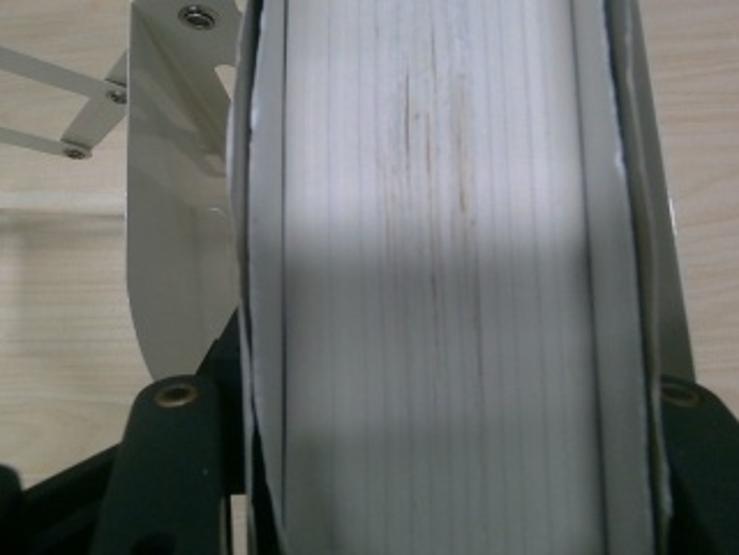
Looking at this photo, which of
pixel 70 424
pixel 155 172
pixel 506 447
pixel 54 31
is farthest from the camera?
pixel 54 31

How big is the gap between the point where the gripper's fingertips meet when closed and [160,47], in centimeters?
9.1

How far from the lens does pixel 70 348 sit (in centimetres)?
25.0

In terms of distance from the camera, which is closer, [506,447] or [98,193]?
[506,447]

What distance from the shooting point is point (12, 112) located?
267 mm

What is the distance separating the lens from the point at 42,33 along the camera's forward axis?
0.901 feet

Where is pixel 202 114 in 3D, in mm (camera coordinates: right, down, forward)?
(-55, -54, 162)

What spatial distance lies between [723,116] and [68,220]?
0.366 meters

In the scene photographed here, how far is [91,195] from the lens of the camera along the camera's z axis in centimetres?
26.2

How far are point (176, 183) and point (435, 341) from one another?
0.101m

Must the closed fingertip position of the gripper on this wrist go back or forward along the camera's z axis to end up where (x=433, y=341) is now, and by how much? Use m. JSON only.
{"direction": "back", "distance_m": 0.050}

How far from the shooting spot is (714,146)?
0.285m

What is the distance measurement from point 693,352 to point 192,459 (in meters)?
0.282

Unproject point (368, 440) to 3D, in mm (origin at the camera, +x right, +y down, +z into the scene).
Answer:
(0, 21, 63)

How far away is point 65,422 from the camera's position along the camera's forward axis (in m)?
0.245

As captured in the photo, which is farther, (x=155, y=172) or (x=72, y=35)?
(x=72, y=35)

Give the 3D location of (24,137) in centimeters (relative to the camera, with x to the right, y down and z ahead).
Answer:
(-13.5, -5.5, 18.9)

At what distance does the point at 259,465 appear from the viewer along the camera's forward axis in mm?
64

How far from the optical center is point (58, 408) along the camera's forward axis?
0.246 m

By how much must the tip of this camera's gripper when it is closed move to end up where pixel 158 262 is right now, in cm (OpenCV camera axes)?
(-5.7, -1.1, 0.8)

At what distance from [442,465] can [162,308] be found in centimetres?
8.6

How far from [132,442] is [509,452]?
1.90 inches

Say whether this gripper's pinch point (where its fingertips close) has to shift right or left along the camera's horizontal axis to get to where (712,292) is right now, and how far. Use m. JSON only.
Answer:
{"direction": "right", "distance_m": 0.178}

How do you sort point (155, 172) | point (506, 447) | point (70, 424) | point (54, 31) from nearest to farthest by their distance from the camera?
1. point (506, 447)
2. point (155, 172)
3. point (70, 424)
4. point (54, 31)

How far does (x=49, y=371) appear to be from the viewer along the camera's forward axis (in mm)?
248

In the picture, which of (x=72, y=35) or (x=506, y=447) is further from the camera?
(x=72, y=35)

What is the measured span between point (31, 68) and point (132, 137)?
2.43 inches
